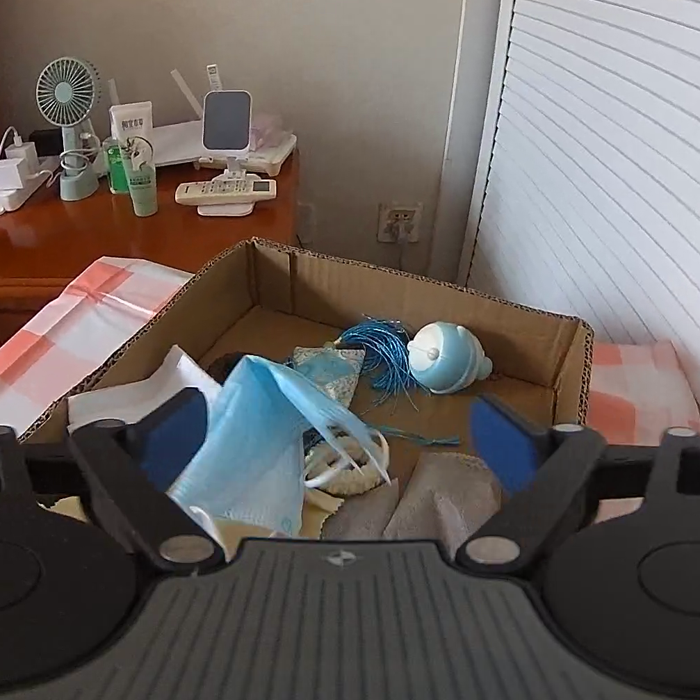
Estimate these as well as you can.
Would the blue-white round toy at (449,359) make it through a 10 cm-wide passage?
(a) Yes
(b) No
a
please estimate depth for the small fan at (67,92)
(a) 22.9 cm
(b) 13.8 cm
(c) 38.1 cm
(d) 63.3 cm
d
